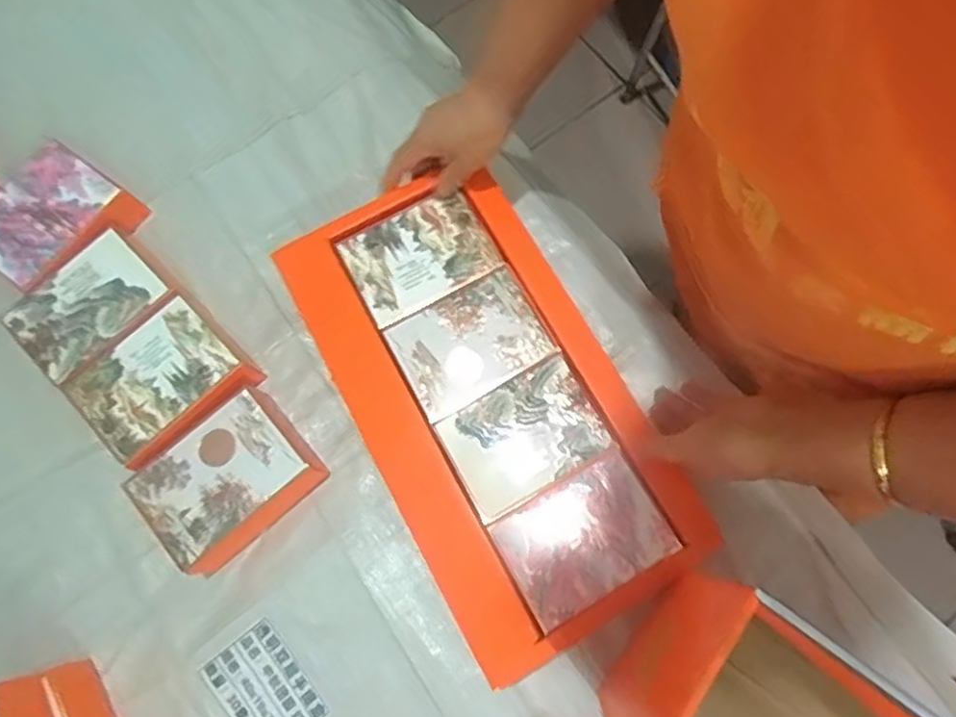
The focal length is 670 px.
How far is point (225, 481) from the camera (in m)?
0.555
